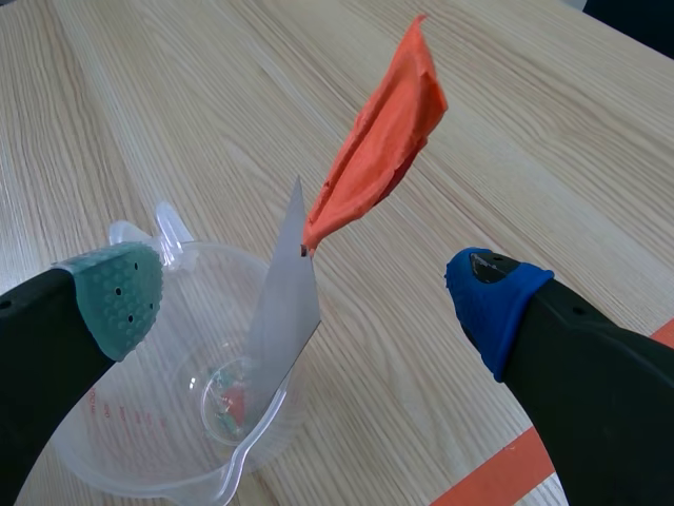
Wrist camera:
Question: Find which of the tag at (379, 137) and the spot at (438, 446) lies farther from the camera.
A) the tag at (379, 137) B) the spot at (438, 446)
Answer: B)

Question: If I'm looking through this camera, how far away is the spot at (567, 231)?
A) 48.0 inches B) 10.0 inches C) 21.9 inches D) 105.1 inches
Answer: B)

Question: Could you estimate how far the spot at (402, 344) is from the camera?
A) 3.3 inches B) 9.2 inches C) 5.5 inches
Answer: B)

